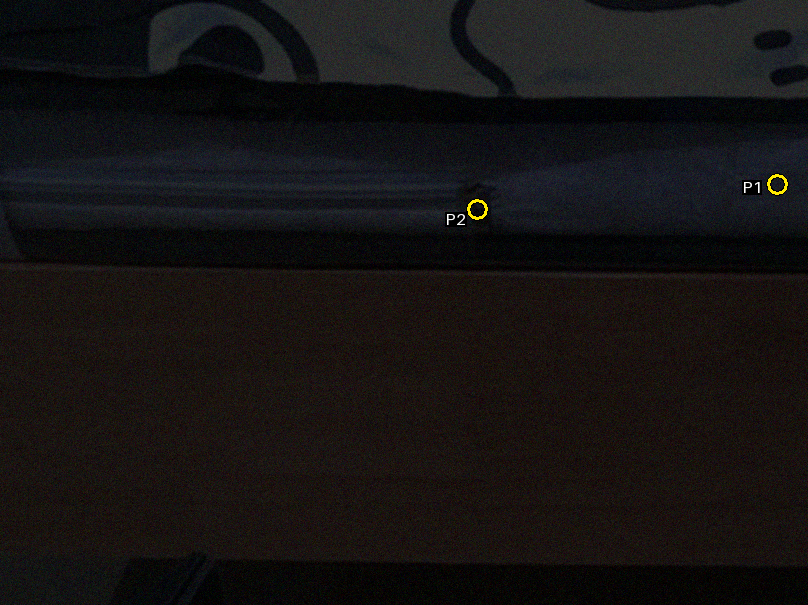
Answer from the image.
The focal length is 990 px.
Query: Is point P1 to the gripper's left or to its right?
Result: Right
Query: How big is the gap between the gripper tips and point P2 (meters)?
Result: 0.323 m
